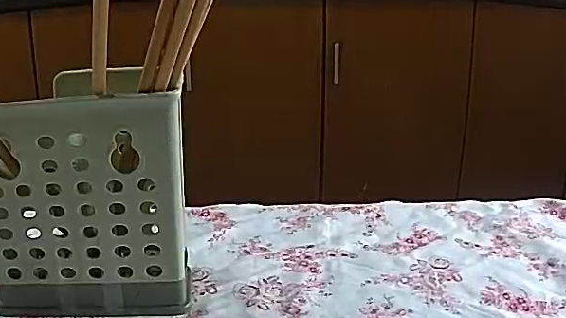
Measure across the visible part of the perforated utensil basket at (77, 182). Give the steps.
True size ≈ 15.4 cm
Edge pixels: (64, 72), (76, 315)
Size in pixels = sqrt((76 - 64)^2 + (315 - 72)^2) = 243 px
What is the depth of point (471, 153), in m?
1.528
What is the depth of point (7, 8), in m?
1.358
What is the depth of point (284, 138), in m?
1.519
